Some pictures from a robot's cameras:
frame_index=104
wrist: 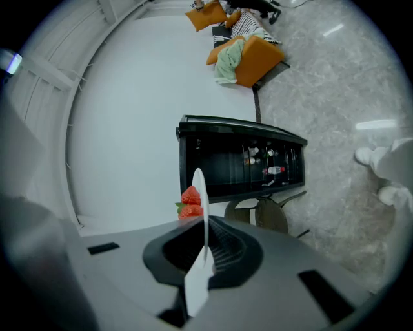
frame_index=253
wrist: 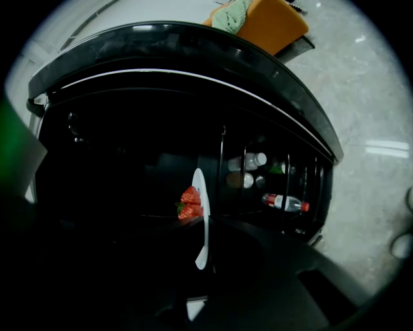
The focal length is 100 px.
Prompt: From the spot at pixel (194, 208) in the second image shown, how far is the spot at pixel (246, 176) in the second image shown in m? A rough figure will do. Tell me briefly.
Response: Best guess: 0.27 metres.

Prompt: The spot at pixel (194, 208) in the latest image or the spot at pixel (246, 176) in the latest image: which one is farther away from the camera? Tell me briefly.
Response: It's the spot at pixel (246, 176) in the latest image.

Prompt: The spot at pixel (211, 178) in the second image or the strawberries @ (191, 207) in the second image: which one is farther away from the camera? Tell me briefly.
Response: the spot at pixel (211, 178) in the second image

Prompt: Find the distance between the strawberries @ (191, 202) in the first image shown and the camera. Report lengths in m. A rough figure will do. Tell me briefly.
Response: Roughly 0.13 metres.

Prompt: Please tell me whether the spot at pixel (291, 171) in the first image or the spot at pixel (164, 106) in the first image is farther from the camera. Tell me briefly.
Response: The spot at pixel (164, 106) in the first image is more distant.

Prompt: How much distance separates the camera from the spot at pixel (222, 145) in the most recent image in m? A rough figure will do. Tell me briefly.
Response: I'd estimate 0.15 metres.

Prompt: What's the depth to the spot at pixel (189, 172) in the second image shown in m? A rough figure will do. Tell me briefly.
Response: Roughly 0.39 metres.

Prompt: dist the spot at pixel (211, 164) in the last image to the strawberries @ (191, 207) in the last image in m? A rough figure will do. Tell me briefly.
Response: approx 0.29 metres

